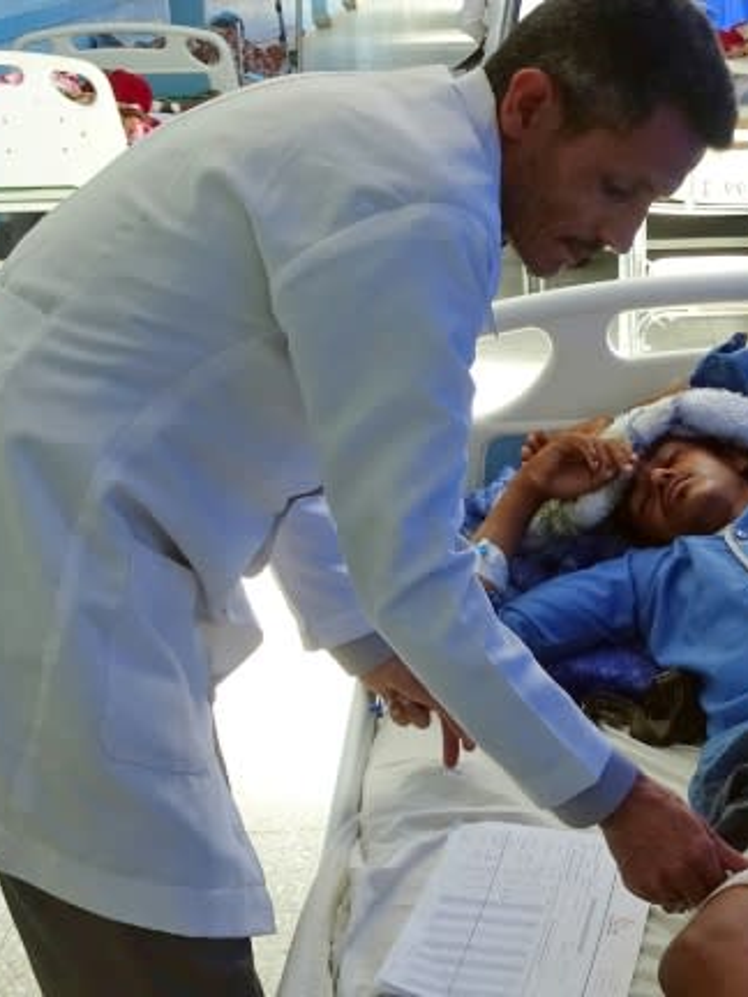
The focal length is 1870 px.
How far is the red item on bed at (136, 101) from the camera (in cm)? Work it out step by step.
Edge pixels: (116, 68), (139, 139)
Real size ≈ 24.4 cm
Apparent size = √((139 - 116)² + (139 - 68)²) = 75 px
Distance = focal length · real size / apparent size = 1870 · 24.4 / 75 = 608.4 cm
